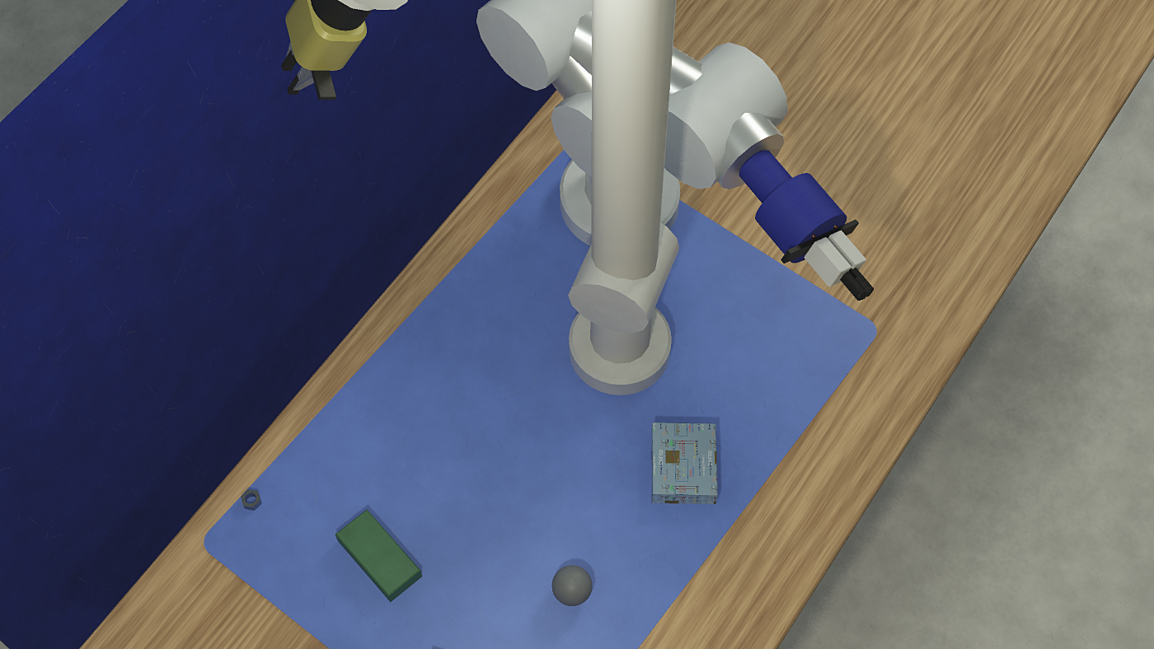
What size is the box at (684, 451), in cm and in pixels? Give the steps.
Actual size: about 9.0 cm
Edges: (684, 423), (684, 503)
Size in the image = 503 - 423 = 80 px
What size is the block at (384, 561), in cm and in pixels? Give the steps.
Actual size: about 9.7 cm
Edges: (350, 522), (407, 588)
Size in the image = sqrt((407 - 350)^2 + (588 - 522)^2) = 87 px
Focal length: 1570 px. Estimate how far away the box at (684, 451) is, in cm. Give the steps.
Distance = focal length * actual size / size in the image = 1570 * 9.0 / 80 = 176.6 cm
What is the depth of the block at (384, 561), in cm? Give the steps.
Distance = focal length * actual size / size in the image = 1570 * 9.7 / 87 = 175.0 cm
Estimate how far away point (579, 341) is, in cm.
177.1
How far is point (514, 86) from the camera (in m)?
2.610
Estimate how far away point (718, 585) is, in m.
1.673
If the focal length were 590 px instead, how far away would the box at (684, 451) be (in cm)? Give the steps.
Distance = focal length * actual size / size in the image = 590 * 9.0 / 80 = 66.4 cm
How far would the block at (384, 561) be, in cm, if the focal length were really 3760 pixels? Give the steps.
Distance = focal length * actual size / size in the image = 3760 * 9.7 / 87 = 419.2 cm
